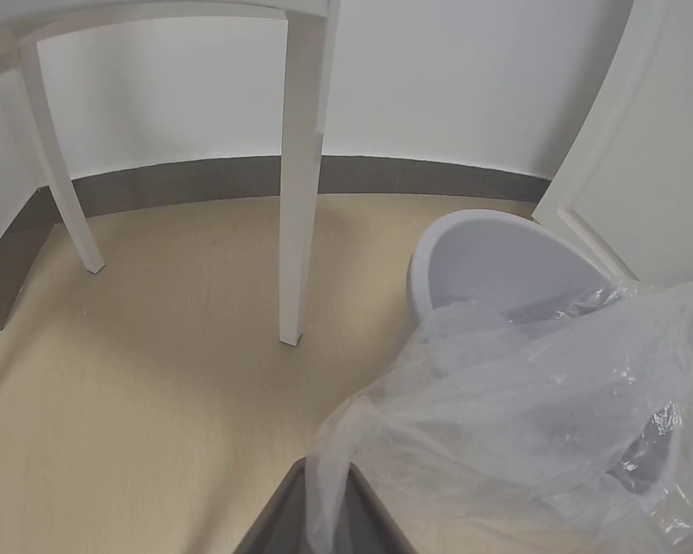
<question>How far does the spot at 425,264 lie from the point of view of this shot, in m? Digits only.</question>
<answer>0.163</answer>
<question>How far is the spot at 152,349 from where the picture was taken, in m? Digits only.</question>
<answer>0.333</answer>
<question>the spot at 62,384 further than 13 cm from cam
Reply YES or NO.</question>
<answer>YES</answer>
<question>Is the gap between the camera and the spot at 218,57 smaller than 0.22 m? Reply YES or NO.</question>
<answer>NO</answer>
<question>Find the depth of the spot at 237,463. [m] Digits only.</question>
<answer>0.262</answer>
